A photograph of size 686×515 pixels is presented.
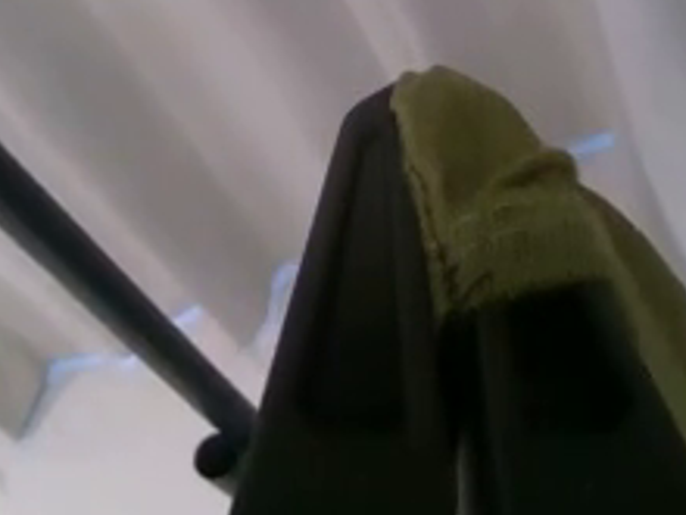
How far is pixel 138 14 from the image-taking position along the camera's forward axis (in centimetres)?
109.6

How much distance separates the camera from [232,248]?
1409 mm

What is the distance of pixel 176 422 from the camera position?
144.9cm

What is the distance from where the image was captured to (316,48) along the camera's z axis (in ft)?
3.898

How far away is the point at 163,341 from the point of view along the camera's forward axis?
46.4cm

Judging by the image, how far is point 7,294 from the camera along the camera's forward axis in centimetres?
140.6

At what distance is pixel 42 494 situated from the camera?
4.825 feet

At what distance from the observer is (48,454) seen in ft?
4.942

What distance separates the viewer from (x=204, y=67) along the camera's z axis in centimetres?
117.8

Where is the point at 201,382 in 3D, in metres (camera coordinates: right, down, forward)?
(-0.068, 0.059, 0.497)
